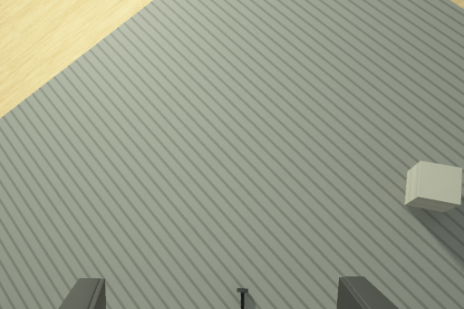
Q1. Tell me the distance between the camera and the block @ (433, 187). [mm] Tell me briefly.
A1. Estimated at 323 mm.

Q2. left/right distance from the fingertips to the bolt @ (242, 295)
[mm] Tell me briefly.
A2. It comes to 42 mm to the right.

Q3. What's the hand-relative offset to the spot at (404, 104)? [mm] Reply in plain English.
A3. Should be 203 mm to the right, 21 mm up and 292 mm forward.

Q4. What side-to-side motion aligns the claw with the block @ (433, 187)? [mm] Tell me briefly.
A4. Around 193 mm to the right.

Q5. How far do I shift left or right to line up with the spot at (371, 49)? [mm] Tell me briefly.
A5. Estimate: 184 mm to the right.

Q6. teleop check: sideways distance from claw to the spot at (396, 218)? [mm] Tell me briefly.
A6. From here, 177 mm to the right.

Q7. How far forward must the end effector still travel before its fingertips draw even with the bolt @ (242, 295)? [mm] Tell me briefly.
A7. The bolt @ (242, 295): 222 mm.

